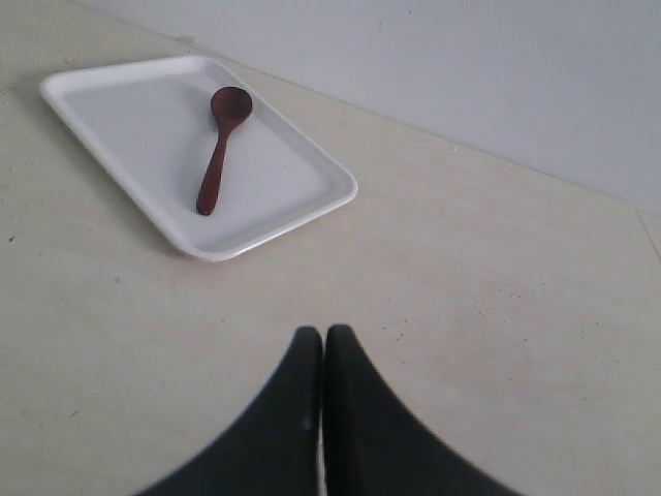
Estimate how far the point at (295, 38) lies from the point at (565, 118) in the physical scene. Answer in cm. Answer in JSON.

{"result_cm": 32.0}

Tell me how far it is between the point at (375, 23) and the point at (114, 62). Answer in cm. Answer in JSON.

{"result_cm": 27.8}

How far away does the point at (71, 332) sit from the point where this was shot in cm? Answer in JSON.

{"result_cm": 31.1}

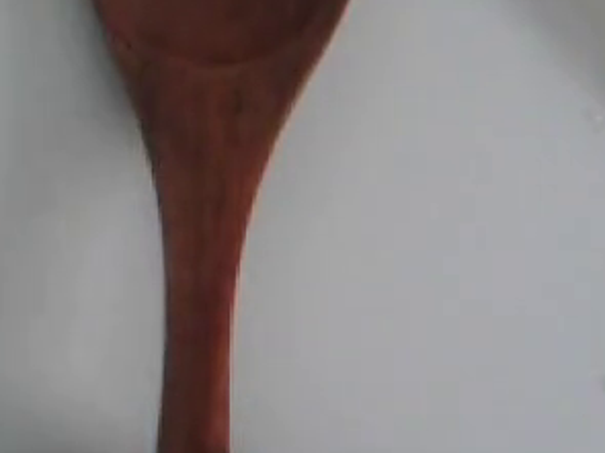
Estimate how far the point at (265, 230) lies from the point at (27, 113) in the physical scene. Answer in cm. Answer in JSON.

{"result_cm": 3.6}

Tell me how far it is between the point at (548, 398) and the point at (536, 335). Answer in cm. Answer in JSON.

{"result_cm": 0.9}

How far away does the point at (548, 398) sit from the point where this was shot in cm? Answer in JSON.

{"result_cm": 14.1}

